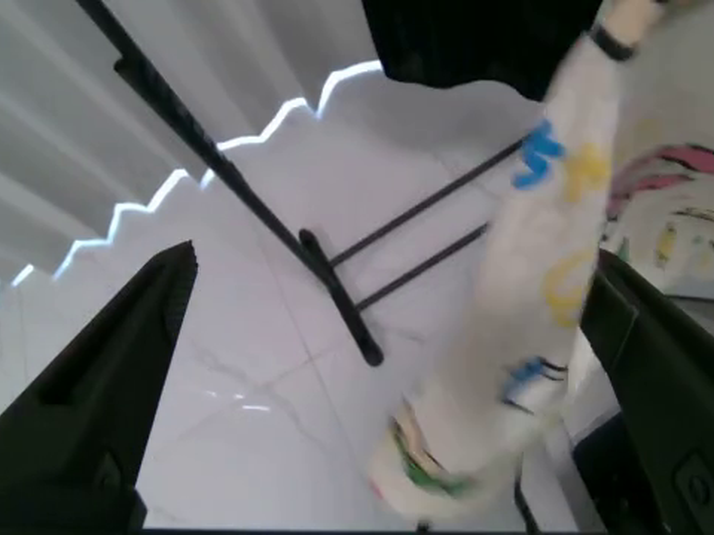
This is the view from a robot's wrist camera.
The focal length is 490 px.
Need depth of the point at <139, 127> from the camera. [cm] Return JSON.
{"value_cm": 122.8}
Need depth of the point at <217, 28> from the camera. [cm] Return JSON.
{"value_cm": 114.4}
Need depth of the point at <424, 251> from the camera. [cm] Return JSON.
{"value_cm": 115.6}
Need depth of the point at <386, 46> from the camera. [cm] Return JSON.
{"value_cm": 83.3}
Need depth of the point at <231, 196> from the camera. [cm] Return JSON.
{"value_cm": 136.2}
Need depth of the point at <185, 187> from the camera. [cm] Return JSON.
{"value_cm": 141.2}
